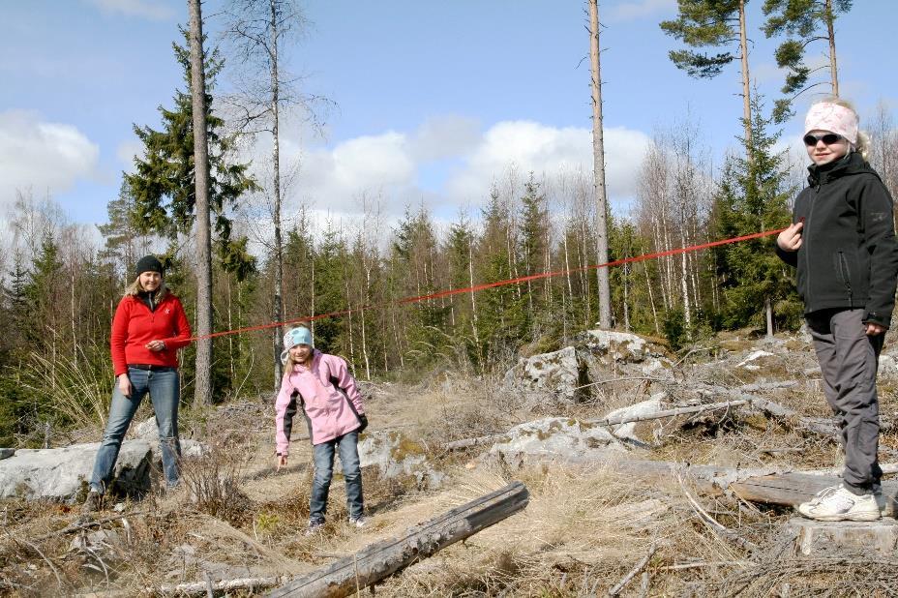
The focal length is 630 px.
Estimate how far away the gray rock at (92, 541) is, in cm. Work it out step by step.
Edge pixels: (70, 542), (119, 544)
Real size ≈ 30.8 cm
Size in the image = √((119 - 70)² + (544 - 542)²) = 49 px
Depth = focal length · real size / size in the image = 630 · 30.8 / 49 = 396.0 cm
